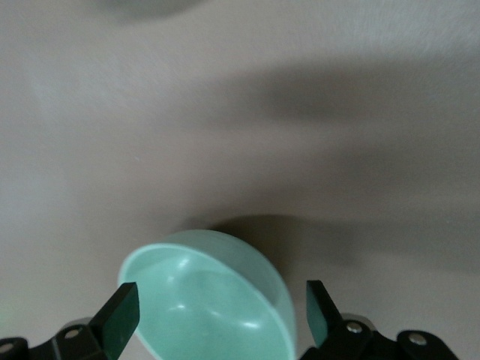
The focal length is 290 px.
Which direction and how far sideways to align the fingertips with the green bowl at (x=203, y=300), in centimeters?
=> Left: 2.2 cm
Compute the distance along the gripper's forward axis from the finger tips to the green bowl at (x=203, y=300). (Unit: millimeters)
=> ~85 mm
